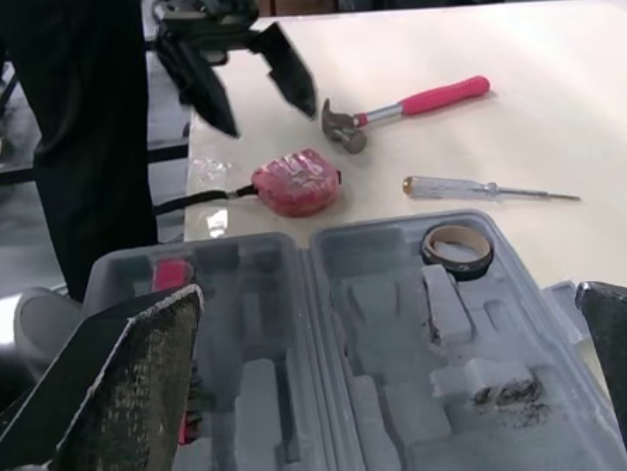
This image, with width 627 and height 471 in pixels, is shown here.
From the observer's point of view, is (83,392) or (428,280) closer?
(83,392)

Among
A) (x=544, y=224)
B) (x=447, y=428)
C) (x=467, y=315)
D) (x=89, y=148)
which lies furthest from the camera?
(x=89, y=148)

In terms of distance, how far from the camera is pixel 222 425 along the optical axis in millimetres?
251

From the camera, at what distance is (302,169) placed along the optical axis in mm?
395

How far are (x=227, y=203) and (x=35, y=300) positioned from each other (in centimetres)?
16.5

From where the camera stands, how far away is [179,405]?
0.087 metres

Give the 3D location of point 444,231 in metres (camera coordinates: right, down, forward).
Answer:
(0.081, -0.003, 0.338)

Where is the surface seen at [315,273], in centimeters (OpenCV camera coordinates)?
(0.1, 2.2, 31.9)

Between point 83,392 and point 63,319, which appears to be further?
point 63,319

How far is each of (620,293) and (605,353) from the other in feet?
0.038

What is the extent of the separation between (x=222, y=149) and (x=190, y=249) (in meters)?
0.170

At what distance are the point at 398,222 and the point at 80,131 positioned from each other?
0.666 metres

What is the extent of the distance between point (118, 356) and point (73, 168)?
0.886m

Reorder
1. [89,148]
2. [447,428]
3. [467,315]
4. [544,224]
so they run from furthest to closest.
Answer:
1. [89,148]
2. [544,224]
3. [467,315]
4. [447,428]

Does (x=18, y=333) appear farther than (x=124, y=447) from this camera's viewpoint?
Yes

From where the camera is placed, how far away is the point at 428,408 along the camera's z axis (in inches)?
9.99

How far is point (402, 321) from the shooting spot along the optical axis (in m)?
0.300

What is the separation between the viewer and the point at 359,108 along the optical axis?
0.513 m

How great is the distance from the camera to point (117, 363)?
66 millimetres

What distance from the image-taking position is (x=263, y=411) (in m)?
0.253

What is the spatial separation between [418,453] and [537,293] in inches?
4.70

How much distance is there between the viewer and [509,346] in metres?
0.278

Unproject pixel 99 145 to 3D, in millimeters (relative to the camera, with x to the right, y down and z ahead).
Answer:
(-329, -137, 870)
